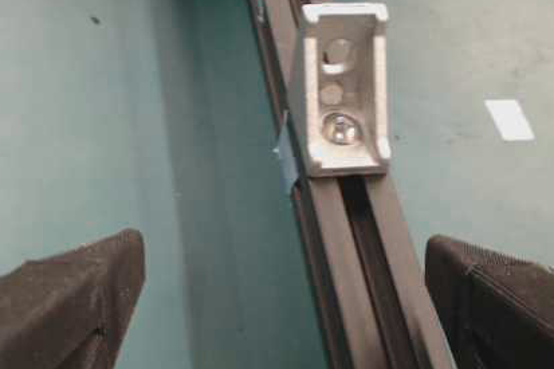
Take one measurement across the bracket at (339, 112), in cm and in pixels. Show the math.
Real span ≈ 3.8 cm
Edges: (338, 3), (341, 176)
Span in the image = √((341 − 338)² + (176 − 3)²) = 173 px
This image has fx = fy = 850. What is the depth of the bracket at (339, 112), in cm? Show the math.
Distance from the camera = focal length × real span / span in the image = 850 × 3.8 / 173 = 18.7 cm
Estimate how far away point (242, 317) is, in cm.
21.1
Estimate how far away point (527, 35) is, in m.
0.298
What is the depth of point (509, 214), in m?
0.242
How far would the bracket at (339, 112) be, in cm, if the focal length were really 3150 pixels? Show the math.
Distance from the camera = focal length × real span / span in the image = 3150 × 3.8 / 173 = 69.2 cm
